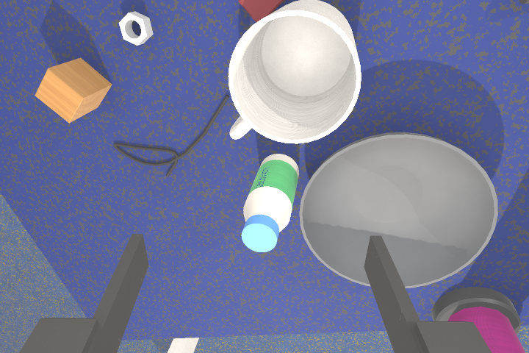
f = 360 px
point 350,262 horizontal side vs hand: right
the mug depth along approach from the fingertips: 254 mm
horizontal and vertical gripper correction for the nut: 125 mm to the left, 27 mm up
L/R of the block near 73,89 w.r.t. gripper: left
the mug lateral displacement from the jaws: 36 mm to the right
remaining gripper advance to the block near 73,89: 246 mm
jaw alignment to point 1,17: 269 mm to the left, 36 mm up
